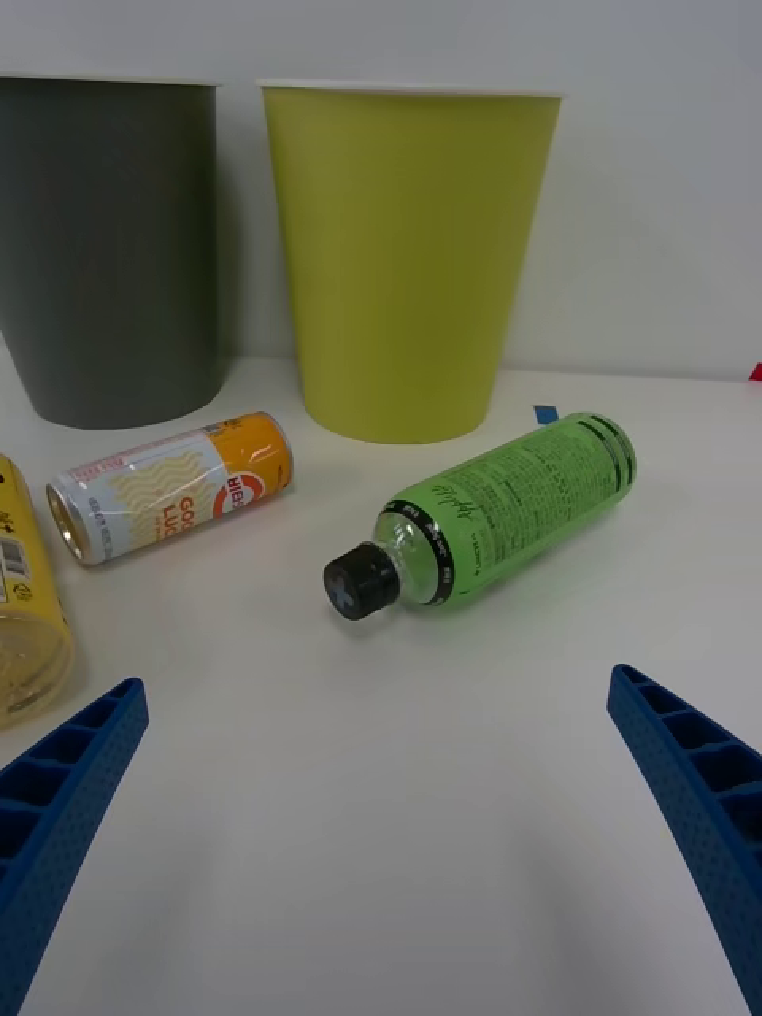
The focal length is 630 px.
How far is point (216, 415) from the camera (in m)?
0.513
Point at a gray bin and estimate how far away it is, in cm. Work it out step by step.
Location: (110, 224)
Opposite edges: (110, 81), (110, 427)
Apparent size = 427 - 81 = 346 px
True size ≈ 23.0 cm
Distance from the camera = focal length * true size / apparent size = 630 * 23.0 / 346 = 41.9 cm
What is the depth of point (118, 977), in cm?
18.7
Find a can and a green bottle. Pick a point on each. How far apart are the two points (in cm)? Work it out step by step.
Can: at (115, 505), depth ≈ 32.6 cm
Green bottle: at (469, 527), depth ≈ 29.3 cm
Gap in the image plane ≈ 18.1 cm
Depth gap = 32.6 - 29.3 = 3.3 cm
Straight-line distance = sqrt(gap in the image plane^2 + depth gap^2) = sqrt(18.1^2 + 3.3^2) = 18.4 cm
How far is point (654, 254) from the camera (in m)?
0.553
